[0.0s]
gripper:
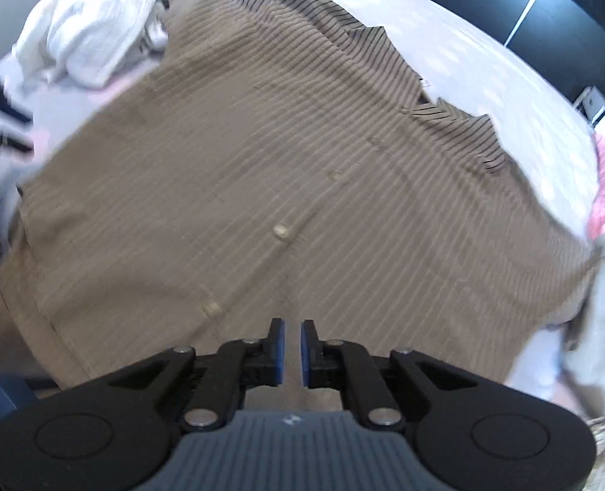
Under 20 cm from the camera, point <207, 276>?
No
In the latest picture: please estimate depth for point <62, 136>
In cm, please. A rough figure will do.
33
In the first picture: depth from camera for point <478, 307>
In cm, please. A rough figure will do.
34
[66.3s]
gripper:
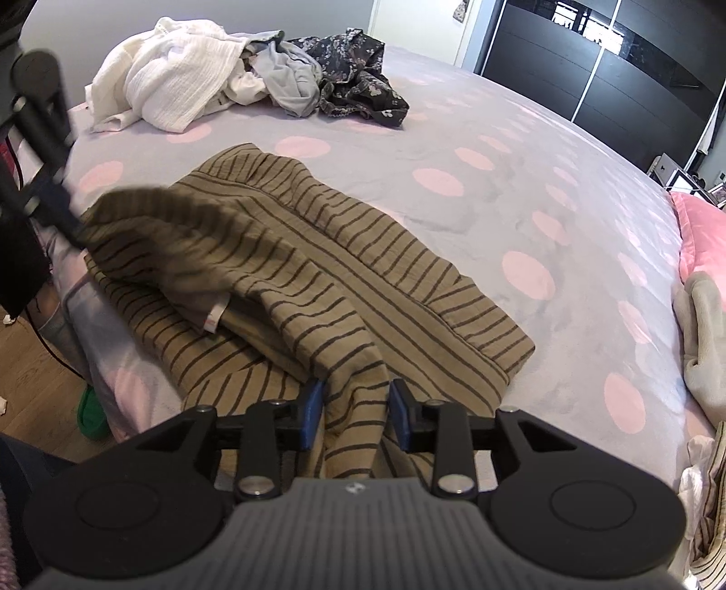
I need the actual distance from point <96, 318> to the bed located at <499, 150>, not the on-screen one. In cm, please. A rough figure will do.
67
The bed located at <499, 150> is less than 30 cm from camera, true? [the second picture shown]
No
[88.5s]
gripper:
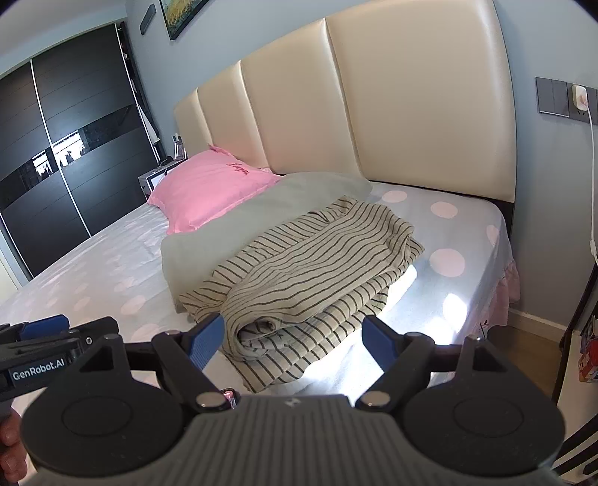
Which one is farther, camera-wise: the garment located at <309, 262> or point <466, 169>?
point <466, 169>
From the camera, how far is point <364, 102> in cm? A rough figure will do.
61
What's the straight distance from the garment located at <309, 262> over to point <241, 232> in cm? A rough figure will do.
25
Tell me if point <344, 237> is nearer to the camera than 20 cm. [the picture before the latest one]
No
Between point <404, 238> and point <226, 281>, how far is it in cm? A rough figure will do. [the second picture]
15
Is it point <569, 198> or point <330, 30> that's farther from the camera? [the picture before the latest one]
point <330, 30>
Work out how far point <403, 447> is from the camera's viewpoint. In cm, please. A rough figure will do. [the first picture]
5
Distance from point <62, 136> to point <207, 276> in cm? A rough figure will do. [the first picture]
32
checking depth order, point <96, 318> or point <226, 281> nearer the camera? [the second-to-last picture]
point <226, 281>
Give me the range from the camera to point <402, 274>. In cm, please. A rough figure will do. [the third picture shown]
33
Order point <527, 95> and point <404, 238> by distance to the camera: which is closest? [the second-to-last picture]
point <404, 238>
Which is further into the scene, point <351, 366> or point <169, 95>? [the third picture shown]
point <169, 95>
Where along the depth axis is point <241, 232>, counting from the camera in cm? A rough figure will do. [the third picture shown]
54
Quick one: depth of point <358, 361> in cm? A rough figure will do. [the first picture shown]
8
